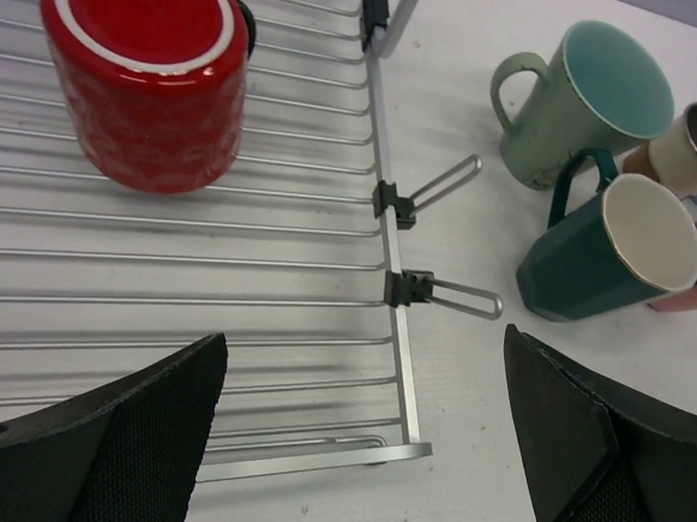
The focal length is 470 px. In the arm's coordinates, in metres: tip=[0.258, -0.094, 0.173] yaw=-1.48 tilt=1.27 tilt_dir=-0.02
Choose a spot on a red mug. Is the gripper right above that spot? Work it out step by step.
Red mug: at (151, 71)
Where the gripper would land: (286, 430)
Offset right in the picture ≈ -0.086 m
Offset up in the picture ≈ 0.122 m
Picture right, in the arm's axes = (cos(yaw), sin(yaw)) = (cos(-1.48), sin(-1.48)) = (0.091, -0.996)
Picture up, in the arm's axes = (-sin(yaw), cos(yaw)) = (0.996, 0.091)
Move = offset right × picture right + offset up × picture up = -0.086 × (0.091, -0.996) + 0.122 × (0.996, 0.091) = (0.114, 0.097) m
New position = tip + move = (0.258, -0.094) + (0.114, 0.097) = (0.372, 0.003) m
Length of the move = √(0.114² + 0.097²) = 0.150 m
Lined up (within 0.02 m)? 0.150 ≥ 0.02, so no
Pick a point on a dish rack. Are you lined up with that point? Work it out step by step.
Dish rack: at (277, 257)
Where the gripper would land: (286, 430)
Offset right in the picture ≈ -0.016 m
Offset up in the picture ≈ 0.114 m
Picture right, in the arm's axes = (cos(yaw), sin(yaw)) = (cos(-1.48), sin(-1.48)) = (0.091, -0.996)
Picture up, in the arm's axes = (-sin(yaw), cos(yaw)) = (0.996, 0.091)
Move = offset right × picture right + offset up × picture up = -0.016 × (0.091, -0.996) + 0.114 × (0.996, 0.091) = (0.112, 0.026) m
New position = tip + move = (0.258, -0.094) + (0.112, 0.026) = (0.370, -0.068) m
Length of the move = √(0.112² + 0.026²) = 0.115 m
Lined up (within 0.02 m)? 0.115 ≥ 0.02, so no
